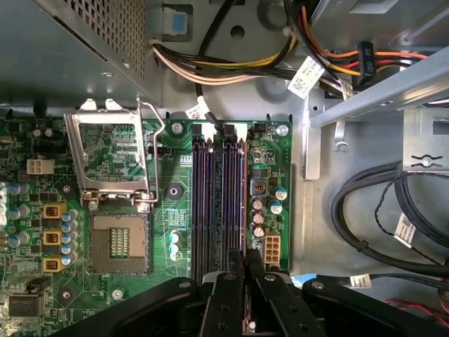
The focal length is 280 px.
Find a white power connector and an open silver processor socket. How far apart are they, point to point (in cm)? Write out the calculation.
White power connector: at (271, 247), depth ≈ 18.3 cm
Open silver processor socket: at (120, 242), depth ≈ 19.3 cm
Gap in the image plane ≈ 10.4 cm
Depth gap = 19.3 - 18.3 = 1.0 cm
Total distance = √(gap in the image plane² + depth gap²) = √(10.4² + 1.0²) = 10.4 cm
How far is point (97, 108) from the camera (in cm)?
16.6
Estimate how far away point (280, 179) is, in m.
0.192
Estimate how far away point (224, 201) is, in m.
0.187
